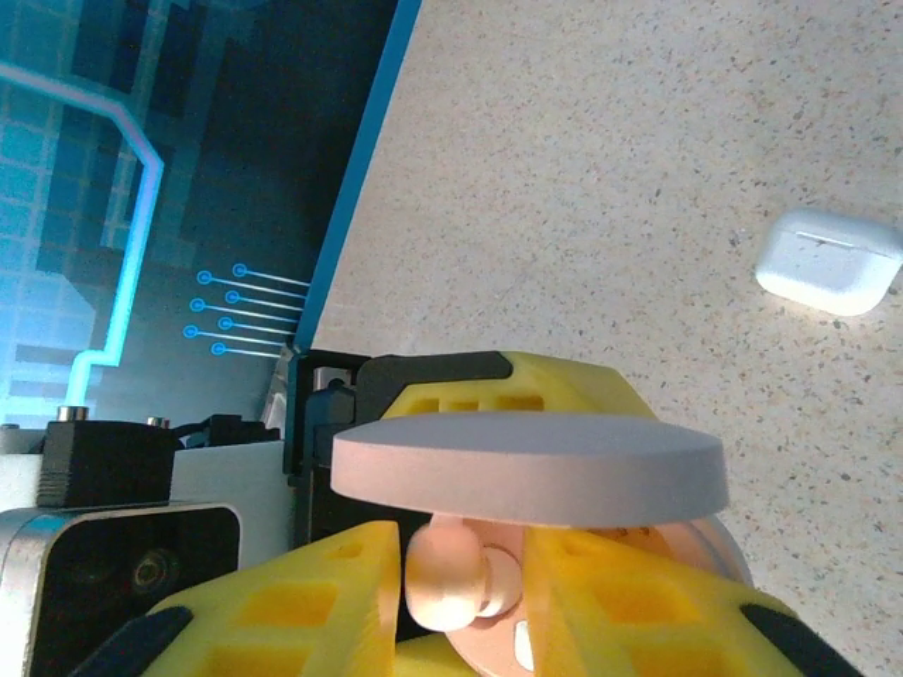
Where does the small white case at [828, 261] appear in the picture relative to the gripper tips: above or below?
In the picture, the small white case at [828, 261] is above the gripper tips.

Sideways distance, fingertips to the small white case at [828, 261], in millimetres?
Lining my fingers up with the small white case at [828, 261] takes a sideways move of 176 millimetres to the right.

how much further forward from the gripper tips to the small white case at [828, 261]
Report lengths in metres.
The remaining forward travel before the fingers are even with the small white case at [828, 261] is 0.184 metres.

